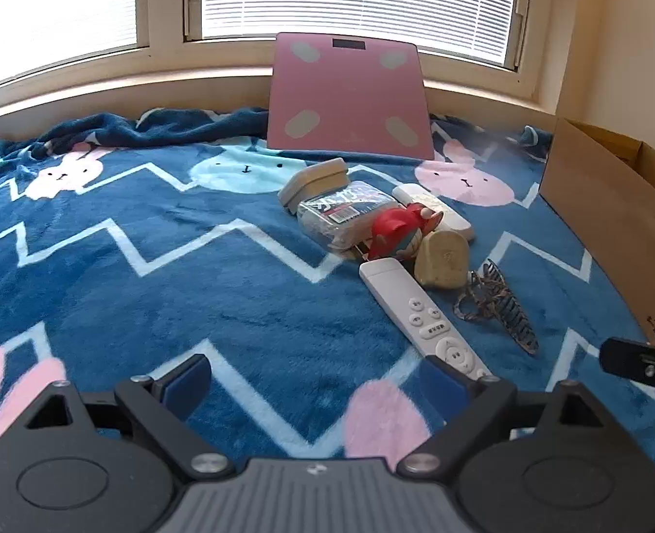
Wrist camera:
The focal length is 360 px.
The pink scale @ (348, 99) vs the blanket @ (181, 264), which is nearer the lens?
The blanket

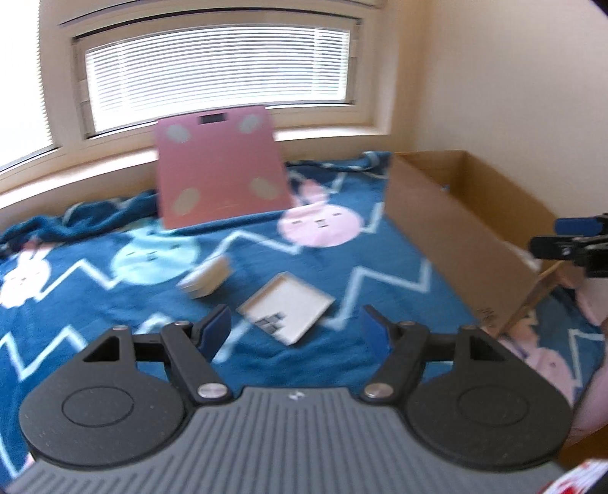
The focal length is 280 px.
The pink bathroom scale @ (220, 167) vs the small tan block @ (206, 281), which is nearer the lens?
The small tan block

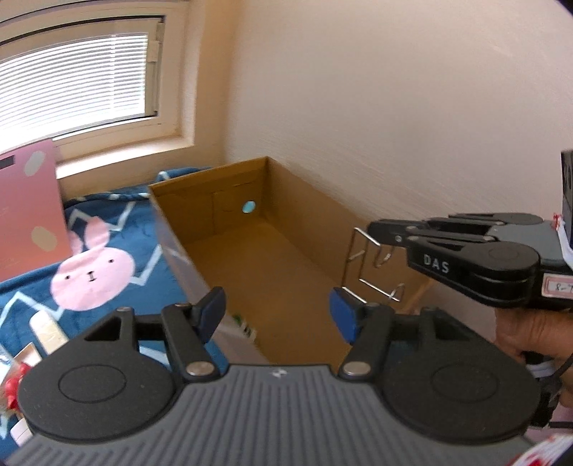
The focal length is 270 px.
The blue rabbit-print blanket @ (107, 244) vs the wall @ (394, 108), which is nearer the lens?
The wall

